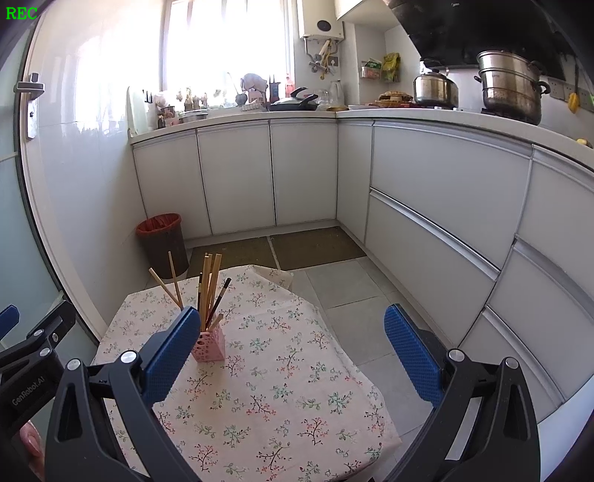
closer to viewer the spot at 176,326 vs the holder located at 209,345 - The spot at 176,326.
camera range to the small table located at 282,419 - 13in.
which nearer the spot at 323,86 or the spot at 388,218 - The spot at 388,218.
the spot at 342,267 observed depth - 46in.
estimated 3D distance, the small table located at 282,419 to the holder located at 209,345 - 8in.
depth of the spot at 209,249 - 54in.
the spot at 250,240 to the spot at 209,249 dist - 11in.
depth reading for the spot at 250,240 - 57in.
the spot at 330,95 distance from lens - 57in.
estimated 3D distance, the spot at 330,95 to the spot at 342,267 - 51in.
